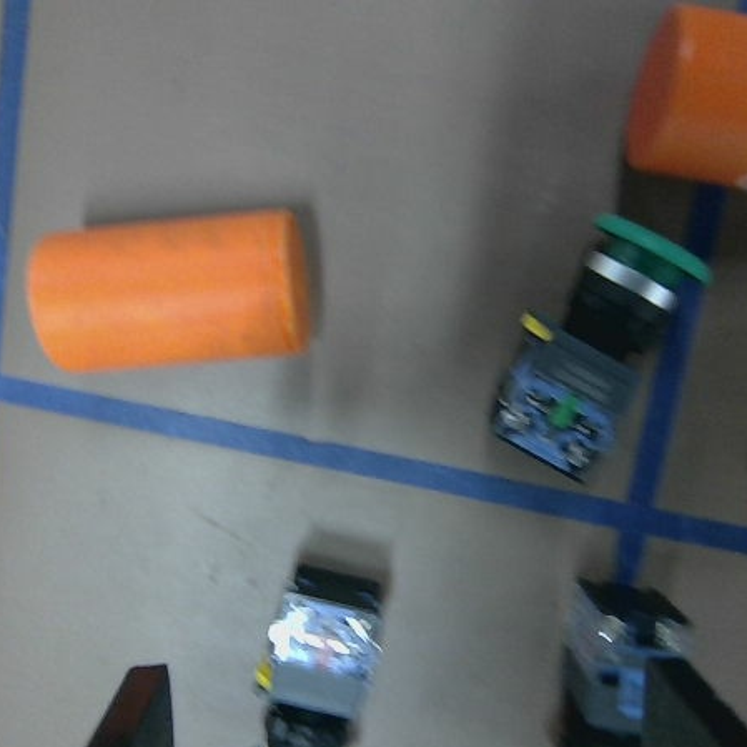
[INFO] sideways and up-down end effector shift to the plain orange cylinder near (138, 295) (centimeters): left by 7.5 and up by 8.1
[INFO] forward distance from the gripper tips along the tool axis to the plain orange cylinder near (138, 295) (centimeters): 8.6
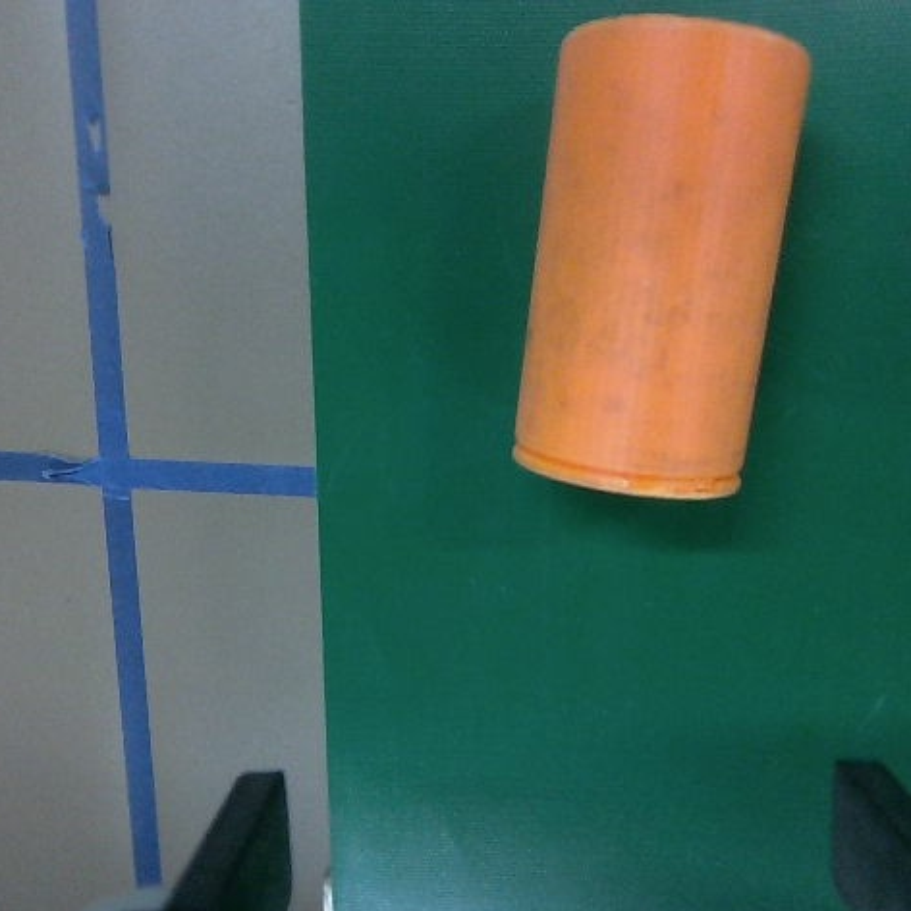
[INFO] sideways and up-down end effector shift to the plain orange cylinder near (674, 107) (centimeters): right by 2.0 and up by 11.8
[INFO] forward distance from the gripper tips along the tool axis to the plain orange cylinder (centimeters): 0.5
